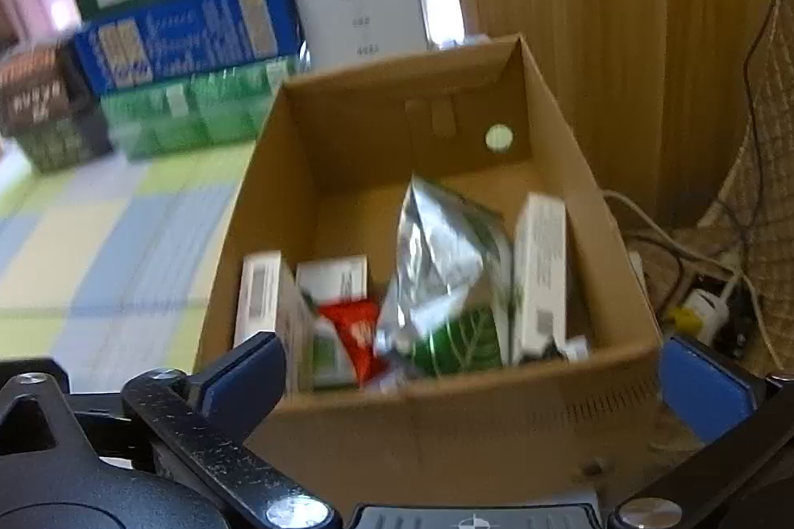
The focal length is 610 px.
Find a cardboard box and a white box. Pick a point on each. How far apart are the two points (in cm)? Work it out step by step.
Cardboard box: pixel (234, 24), depth ≈ 59.2 cm
White box: pixel (544, 221), depth ≈ 40.6 cm
Difference across the image ≈ 36.3 cm
Depth difference = 59.2 - 40.6 = 18.6 cm
Distance = √(difference across the image² + depth difference²) = √(36.3² + 18.6²) = 40.8 cm
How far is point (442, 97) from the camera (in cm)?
51.8
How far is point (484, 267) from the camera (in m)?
0.365
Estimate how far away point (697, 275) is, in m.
0.829
